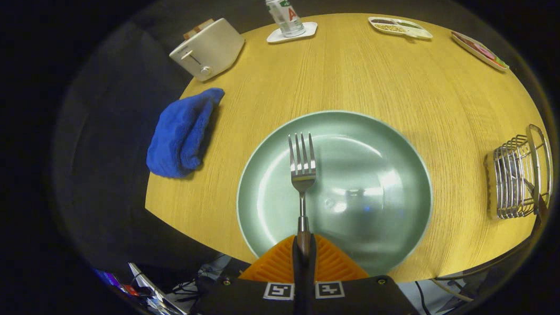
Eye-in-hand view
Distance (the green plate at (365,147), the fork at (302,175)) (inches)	3.0
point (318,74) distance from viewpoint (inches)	9.4
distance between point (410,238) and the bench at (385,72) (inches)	10.0
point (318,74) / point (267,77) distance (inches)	3.9
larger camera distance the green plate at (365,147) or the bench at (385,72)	bench
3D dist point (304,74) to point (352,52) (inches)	4.2
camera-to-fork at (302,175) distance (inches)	6.2
